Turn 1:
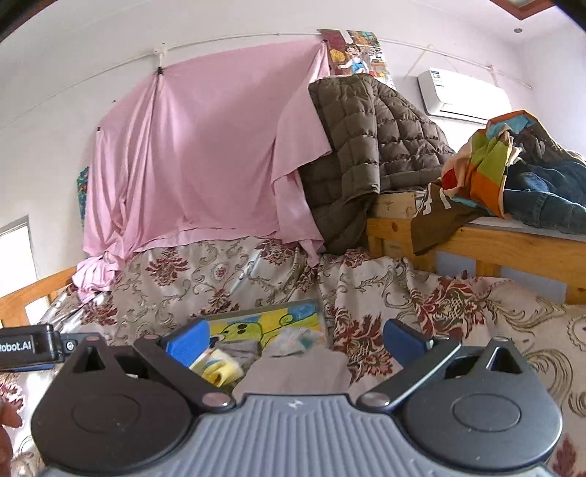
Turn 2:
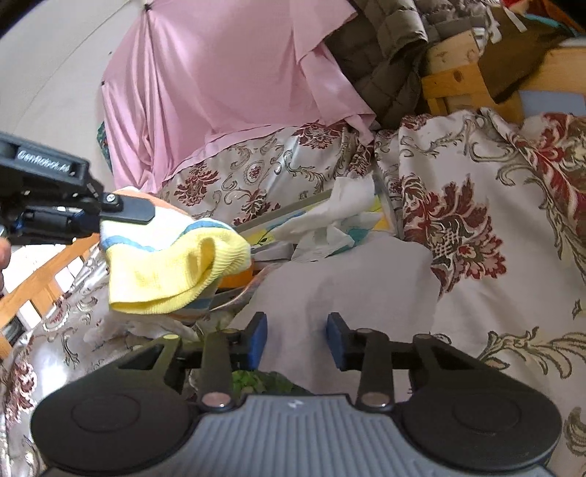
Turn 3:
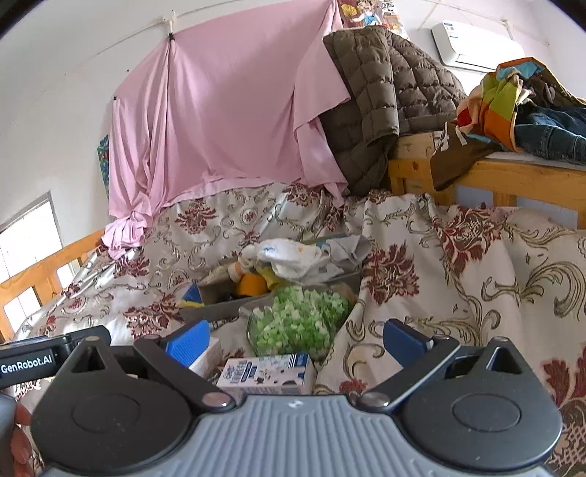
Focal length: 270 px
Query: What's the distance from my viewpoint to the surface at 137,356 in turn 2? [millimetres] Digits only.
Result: 71
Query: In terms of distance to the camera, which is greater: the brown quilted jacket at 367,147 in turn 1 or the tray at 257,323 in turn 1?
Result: brown quilted jacket
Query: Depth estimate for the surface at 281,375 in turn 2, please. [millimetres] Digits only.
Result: 132
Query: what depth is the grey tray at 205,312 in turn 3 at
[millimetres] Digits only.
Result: 457
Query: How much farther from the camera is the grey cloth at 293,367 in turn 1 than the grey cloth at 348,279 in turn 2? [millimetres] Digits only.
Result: 145
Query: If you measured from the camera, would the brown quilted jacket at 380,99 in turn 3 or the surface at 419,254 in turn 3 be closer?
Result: surface at 419,254 in turn 3
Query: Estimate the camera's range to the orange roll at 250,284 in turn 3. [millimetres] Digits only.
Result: 451
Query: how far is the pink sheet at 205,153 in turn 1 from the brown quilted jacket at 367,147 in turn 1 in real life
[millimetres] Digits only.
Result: 722
